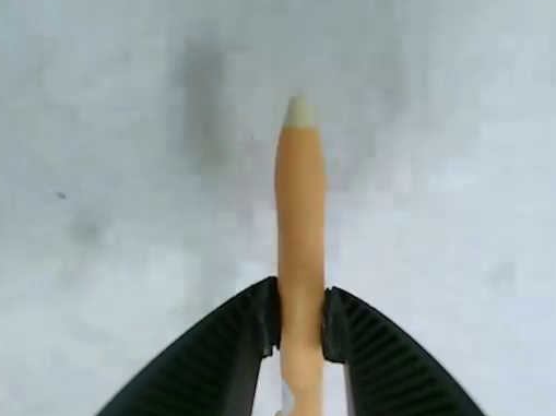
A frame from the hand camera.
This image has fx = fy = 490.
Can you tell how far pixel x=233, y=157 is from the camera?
Around 0.142 meters

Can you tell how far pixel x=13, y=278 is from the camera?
Around 0.150 meters

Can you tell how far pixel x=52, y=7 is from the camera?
Around 0.127 meters

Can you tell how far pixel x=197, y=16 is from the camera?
Around 0.130 meters

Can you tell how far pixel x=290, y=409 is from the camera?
Around 0.133 meters

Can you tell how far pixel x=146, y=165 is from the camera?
Around 0.141 meters

